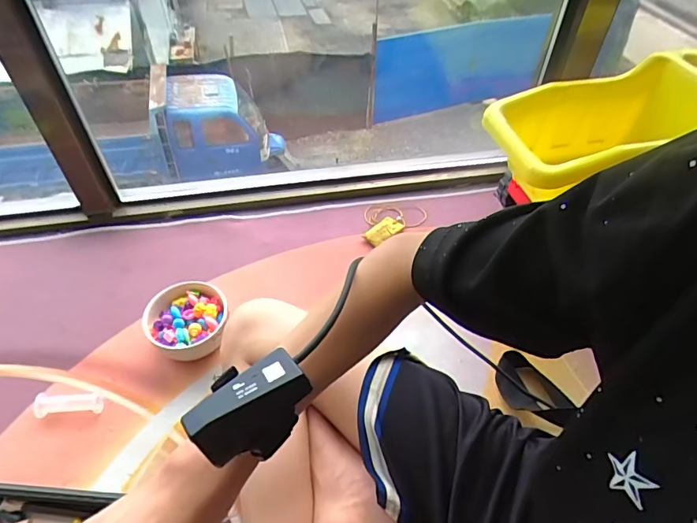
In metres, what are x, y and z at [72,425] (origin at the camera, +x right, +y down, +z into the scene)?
(-0.326, 0.195, 0.547)

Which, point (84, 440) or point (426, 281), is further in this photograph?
point (84, 440)

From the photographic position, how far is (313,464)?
1.531ft

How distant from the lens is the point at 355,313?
0.33 meters

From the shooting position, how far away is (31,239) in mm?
737

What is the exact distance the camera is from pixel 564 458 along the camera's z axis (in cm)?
30.3

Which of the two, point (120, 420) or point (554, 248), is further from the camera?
point (120, 420)

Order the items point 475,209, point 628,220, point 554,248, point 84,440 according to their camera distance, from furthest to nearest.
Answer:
point 475,209, point 84,440, point 554,248, point 628,220

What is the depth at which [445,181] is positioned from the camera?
85.9 centimetres

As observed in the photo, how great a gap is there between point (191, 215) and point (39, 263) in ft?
0.76

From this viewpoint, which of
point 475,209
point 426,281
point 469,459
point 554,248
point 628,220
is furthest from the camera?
point 475,209

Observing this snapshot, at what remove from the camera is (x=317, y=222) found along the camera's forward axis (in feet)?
2.57

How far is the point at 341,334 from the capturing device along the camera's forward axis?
327 mm

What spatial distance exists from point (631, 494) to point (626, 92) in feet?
1.95

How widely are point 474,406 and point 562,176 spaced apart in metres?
0.28

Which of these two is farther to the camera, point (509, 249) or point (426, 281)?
point (426, 281)

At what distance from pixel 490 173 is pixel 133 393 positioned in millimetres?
689

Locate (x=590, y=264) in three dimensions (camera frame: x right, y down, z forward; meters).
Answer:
(0.127, 0.001, 0.244)

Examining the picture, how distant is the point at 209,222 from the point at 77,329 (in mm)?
255

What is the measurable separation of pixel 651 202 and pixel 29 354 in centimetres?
69.1

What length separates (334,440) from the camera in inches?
19.02

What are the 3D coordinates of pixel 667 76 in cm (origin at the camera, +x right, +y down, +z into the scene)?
(44.0, -25.5, 63.8)

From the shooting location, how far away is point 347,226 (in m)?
0.78
